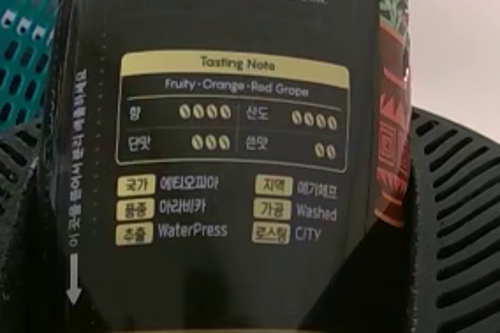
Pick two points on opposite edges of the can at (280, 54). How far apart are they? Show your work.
Actual size ≈ 5.3 cm
Edges: (53, 47), (406, 59)
Size in the image = √((406 − 53)² + (59 − 47)²) = 353 px
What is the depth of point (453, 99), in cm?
38.3
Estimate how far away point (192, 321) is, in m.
0.085
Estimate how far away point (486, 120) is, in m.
0.365
